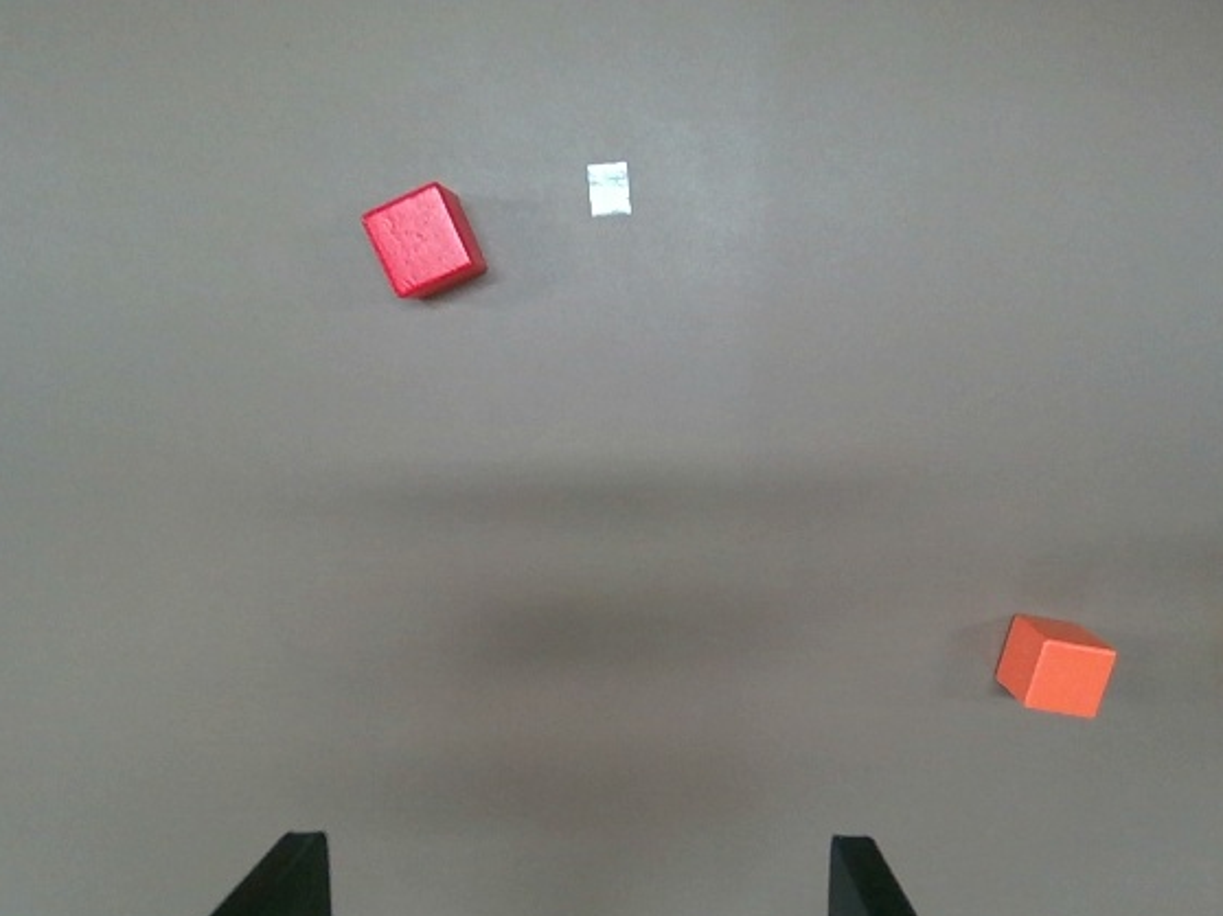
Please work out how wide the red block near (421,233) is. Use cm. 5.4 centimetres.
